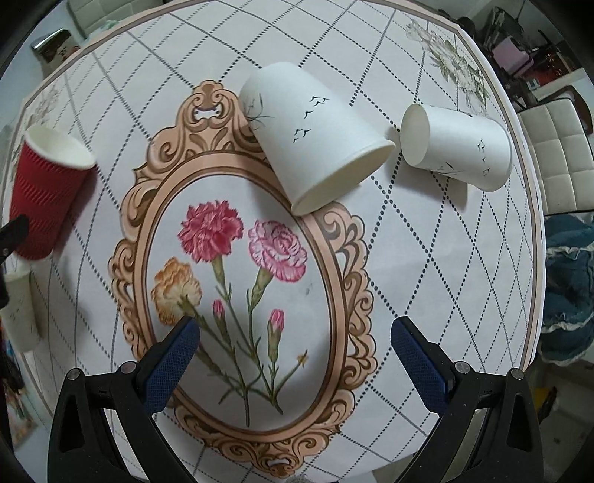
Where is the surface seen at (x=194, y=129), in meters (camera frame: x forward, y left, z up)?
(0.151, 0.080, 0.098)

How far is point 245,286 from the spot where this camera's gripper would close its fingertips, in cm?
4.9

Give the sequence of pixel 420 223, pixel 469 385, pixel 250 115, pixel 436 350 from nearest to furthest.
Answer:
pixel 469 385 → pixel 436 350 → pixel 250 115 → pixel 420 223

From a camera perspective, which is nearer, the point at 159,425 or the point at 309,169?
the point at 309,169

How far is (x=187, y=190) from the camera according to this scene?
0.502 feet

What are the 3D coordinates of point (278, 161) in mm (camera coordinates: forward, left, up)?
(118, 9, 49)

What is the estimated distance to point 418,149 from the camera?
14.6cm

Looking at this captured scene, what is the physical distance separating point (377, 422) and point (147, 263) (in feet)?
0.861

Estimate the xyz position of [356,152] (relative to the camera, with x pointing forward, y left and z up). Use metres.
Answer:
(0.095, -0.028, 0.046)

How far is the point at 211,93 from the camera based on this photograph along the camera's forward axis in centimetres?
15.1

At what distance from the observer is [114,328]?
149mm

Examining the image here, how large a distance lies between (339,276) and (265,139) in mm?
108

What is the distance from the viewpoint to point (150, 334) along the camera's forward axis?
152mm

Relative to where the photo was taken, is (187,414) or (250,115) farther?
(187,414)

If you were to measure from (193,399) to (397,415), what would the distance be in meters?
0.205

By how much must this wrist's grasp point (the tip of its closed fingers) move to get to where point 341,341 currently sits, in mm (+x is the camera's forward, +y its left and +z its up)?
(40, -36, -34)

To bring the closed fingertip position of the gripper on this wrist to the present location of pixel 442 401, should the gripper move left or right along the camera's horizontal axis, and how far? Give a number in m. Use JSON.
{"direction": "right", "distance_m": 0.051}

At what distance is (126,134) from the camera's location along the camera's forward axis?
0.144 m

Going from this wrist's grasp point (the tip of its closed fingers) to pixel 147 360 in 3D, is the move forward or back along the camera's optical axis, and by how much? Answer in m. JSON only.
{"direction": "back", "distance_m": 0.061}

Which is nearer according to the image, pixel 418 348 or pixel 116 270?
pixel 418 348

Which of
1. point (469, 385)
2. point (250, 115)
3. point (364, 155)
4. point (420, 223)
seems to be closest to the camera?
point (469, 385)

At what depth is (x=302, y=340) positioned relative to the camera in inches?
6.53

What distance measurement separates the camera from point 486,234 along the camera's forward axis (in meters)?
0.185

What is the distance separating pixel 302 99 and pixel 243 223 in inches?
3.62

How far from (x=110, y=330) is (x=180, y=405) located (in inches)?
3.69

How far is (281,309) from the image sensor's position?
16.4 cm

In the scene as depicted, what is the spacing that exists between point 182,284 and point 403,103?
0.255 m
